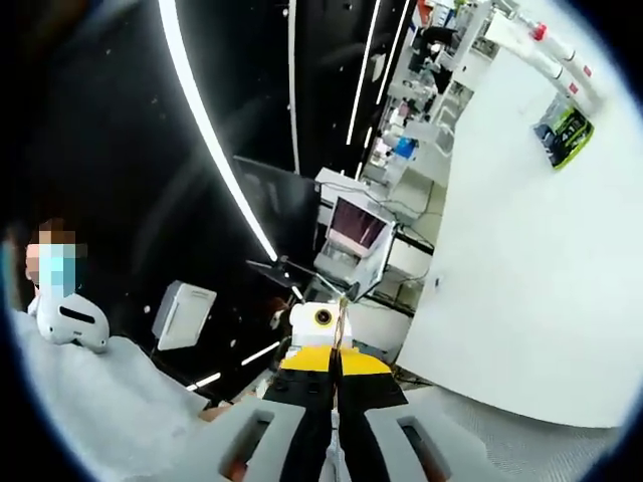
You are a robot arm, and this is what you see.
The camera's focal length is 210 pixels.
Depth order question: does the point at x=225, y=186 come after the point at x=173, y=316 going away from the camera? yes
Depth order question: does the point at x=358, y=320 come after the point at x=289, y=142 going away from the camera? no
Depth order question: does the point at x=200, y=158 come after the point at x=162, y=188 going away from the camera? yes
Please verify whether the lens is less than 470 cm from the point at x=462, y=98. yes
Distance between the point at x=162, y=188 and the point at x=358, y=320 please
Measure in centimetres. 232 cm
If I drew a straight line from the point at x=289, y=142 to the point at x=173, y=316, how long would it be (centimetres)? 317 cm
